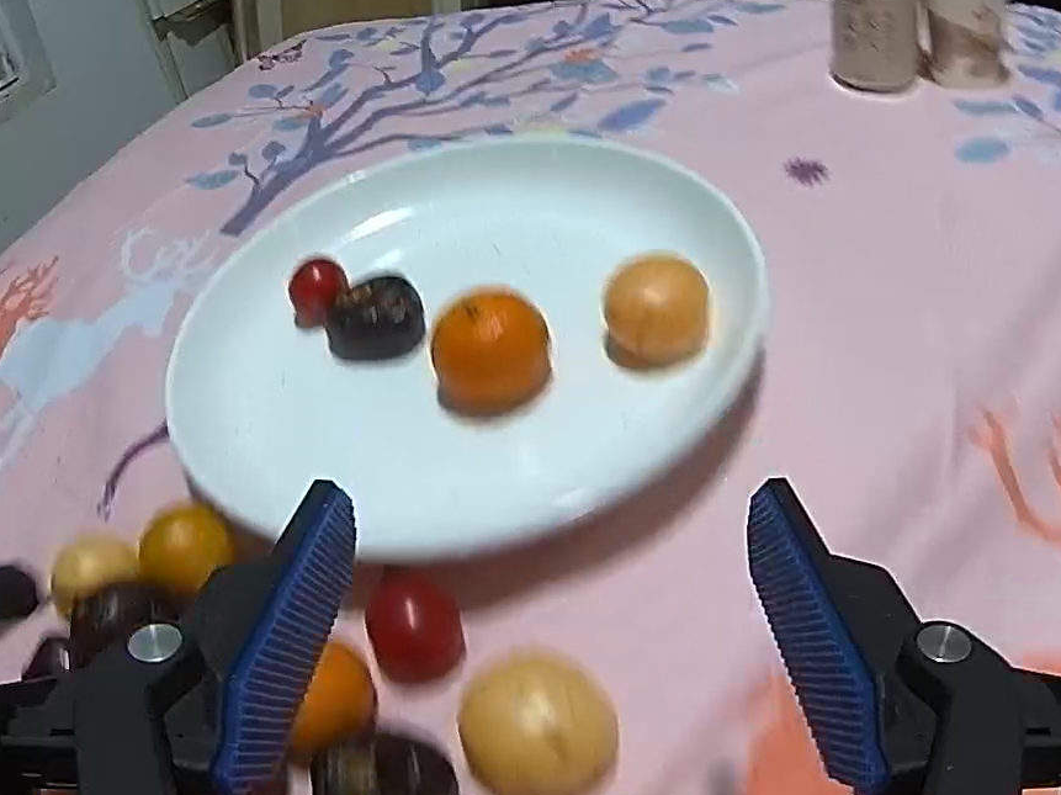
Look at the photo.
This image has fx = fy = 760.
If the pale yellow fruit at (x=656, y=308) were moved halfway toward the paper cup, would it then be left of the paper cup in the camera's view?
yes
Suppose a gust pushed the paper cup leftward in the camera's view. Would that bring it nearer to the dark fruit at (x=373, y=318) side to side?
yes
